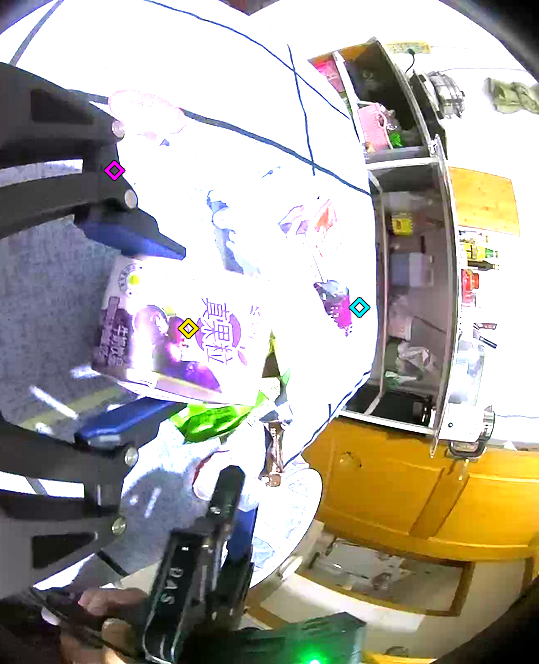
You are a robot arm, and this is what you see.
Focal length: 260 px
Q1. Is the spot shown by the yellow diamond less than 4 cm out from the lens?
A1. no

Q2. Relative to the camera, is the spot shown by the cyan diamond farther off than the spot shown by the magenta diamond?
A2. yes

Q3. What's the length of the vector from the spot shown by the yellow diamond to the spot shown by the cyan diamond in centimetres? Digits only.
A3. 33.5

